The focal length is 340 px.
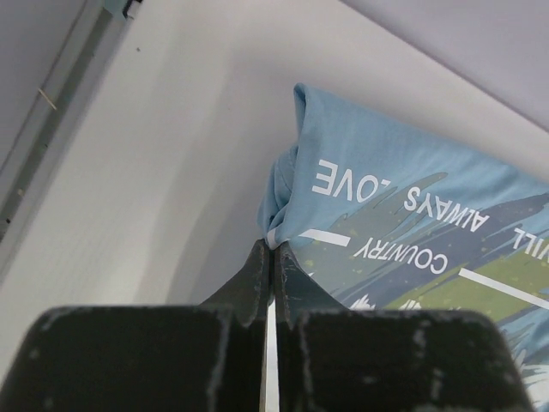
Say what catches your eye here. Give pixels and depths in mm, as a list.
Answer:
- blue t-shirt (403, 223): 201 mm

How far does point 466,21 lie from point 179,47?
6.65 inches

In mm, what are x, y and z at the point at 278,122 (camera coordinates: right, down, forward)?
(3, -51, 203)

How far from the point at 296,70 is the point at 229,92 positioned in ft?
0.14

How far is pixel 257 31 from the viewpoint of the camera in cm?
19.8

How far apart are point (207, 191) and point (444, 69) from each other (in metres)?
0.18

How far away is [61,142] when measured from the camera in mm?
193

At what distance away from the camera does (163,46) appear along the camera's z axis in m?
0.19

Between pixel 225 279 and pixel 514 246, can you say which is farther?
pixel 514 246

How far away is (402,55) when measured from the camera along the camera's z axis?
0.21 meters

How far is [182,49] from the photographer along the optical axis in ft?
0.63

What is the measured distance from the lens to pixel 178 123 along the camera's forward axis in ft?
0.64

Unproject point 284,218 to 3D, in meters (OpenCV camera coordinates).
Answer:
(0.005, 0.006, 0.148)

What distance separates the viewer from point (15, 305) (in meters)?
0.19

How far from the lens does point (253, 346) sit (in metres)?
0.05

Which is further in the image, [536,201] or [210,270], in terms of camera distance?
[536,201]

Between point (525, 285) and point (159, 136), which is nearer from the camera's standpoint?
point (159, 136)

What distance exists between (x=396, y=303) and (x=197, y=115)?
0.17m
